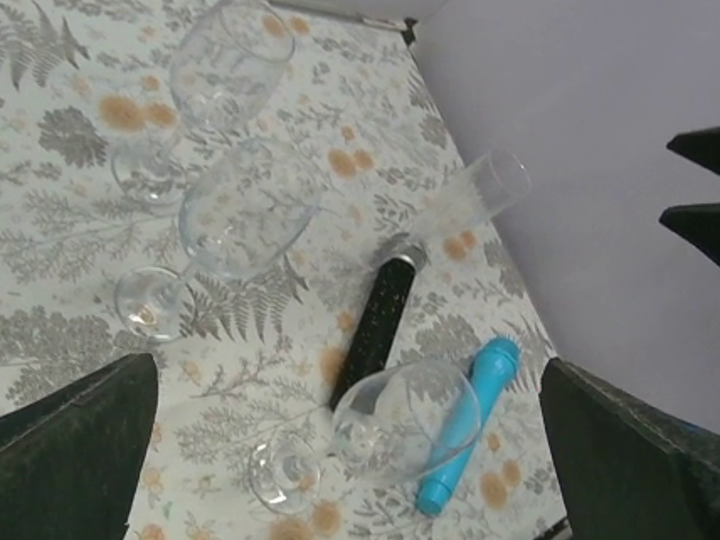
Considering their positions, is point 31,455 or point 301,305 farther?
point 301,305

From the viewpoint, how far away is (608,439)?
111 millimetres

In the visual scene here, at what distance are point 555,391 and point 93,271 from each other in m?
0.462

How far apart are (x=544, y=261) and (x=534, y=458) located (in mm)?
294

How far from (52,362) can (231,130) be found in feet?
1.023

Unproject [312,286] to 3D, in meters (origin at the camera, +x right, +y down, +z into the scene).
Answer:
(-0.048, 0.017, 0.664)

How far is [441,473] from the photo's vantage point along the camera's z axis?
2.042 feet

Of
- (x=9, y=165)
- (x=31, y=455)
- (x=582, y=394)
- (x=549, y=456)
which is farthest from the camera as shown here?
(x=549, y=456)

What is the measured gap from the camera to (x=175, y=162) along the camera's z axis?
0.628 m

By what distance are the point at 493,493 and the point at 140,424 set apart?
0.619 metres

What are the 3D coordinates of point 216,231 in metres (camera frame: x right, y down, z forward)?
(-0.122, -0.033, 0.563)

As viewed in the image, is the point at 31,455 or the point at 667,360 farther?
the point at 667,360

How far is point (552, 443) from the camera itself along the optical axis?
0.142 m

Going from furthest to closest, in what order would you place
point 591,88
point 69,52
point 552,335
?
point 552,335 → point 591,88 → point 69,52

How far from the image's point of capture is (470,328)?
31.16 inches

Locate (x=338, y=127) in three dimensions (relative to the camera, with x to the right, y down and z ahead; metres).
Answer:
(-0.026, -0.173, 0.810)

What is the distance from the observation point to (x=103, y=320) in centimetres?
51.1

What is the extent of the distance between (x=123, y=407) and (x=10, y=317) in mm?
399

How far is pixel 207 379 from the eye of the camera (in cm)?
54.5

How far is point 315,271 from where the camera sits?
677 mm

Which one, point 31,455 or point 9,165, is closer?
point 31,455

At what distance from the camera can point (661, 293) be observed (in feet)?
2.689

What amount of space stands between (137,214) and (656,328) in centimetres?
63.4
